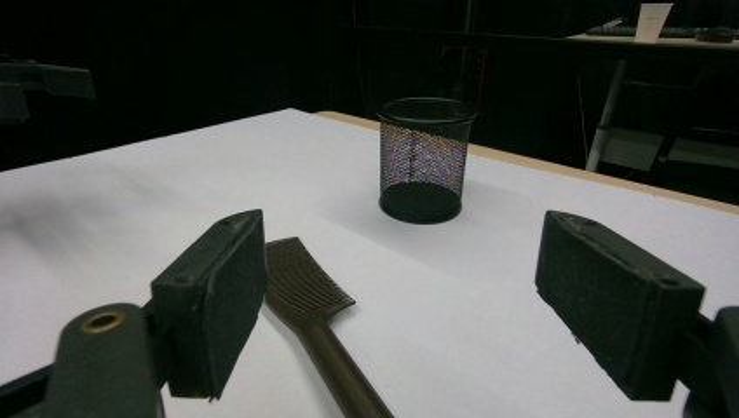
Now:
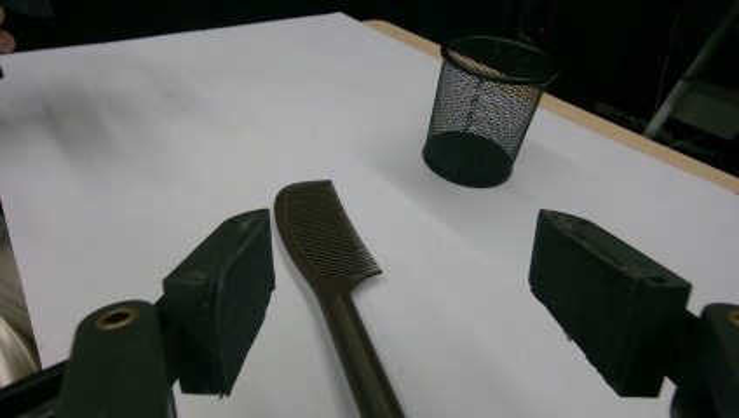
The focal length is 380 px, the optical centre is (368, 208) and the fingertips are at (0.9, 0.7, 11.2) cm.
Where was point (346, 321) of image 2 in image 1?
[327, 346]
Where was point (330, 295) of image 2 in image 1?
[308, 326]
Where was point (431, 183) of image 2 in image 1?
[390, 226]
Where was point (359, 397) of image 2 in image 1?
[347, 408]
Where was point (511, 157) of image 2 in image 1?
[457, 195]
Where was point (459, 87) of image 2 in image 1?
[398, 143]
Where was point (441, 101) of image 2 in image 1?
[387, 159]
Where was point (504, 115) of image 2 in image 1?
[442, 163]
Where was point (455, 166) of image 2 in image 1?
[410, 208]
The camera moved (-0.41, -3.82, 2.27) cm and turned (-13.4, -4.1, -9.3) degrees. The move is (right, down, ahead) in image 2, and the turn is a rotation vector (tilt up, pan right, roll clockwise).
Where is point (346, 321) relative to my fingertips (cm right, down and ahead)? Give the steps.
Match in image 1: (327, 346)
Lens distortion: small
With the camera's turn undone = (327, 346) rotated by (13.4, 4.1, 9.3) degrees = (342, 246)
Parallax in y = 246 - 321 = -75 px
Pixels from centre = 246 - 208 = 38 px
Depth = (focal length * move down - pixels from centre * move ahead) / parallax = (380 * (-3.82) - 38 * 2.27) / (-75) = (-1451.6 - 86.26) / (-75) = -1537.86 / (-75) = 20.5 cm
Right of the camera = (x - centre x) * depth / focal length = (346 - 368) * 20.5 / 380 = -1.2 cm
Down from the camera = (y - centre y) * depth / focal length = (321 - 208) * 20.5 / 380 = 6.1 cm
From the fingertips = (right, down, depth) - fingertips = (-1.2, 6.1, 20.5) - (0.9, 0.7, 11.2) = (-2.1, 5.4, 9.3) cm
Between the fingers? no
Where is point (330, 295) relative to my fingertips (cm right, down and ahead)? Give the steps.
Match in image 1: (308, 326)
Lens distortion: small
With the camera's turn undone = (308, 326) rotated by (13.4, 4.1, 9.3) degrees = (327, 225)
Parallax in y = 225 - 295 = -70 px
Pixels from centre = 225 - 208 = 17 px
Depth = (focal length * move down - pixels from centre * move ahead) / parallax = (380 * (-3.82) - 17 * 2.27) / (-70) = (-1451.6 - 38.59) / (-70) = -1490.19 / (-70) = 21.3 cm
Right of the camera = (x - centre x) * depth / focal length = (330 - 368) * 21.3 / 380 = -2.1 cm
Down from the camera = (y - centre y) * depth / focal length = (295 - 208) * 21.3 / 380 = 4.9 cm
From the fingertips = (right, down, depth) - fingertips = (-2.1, 4.9, 21.3) - (0.9, 0.7, 11.2) = (-3.0, 4.2, 10.1) cm
Between the fingers? no
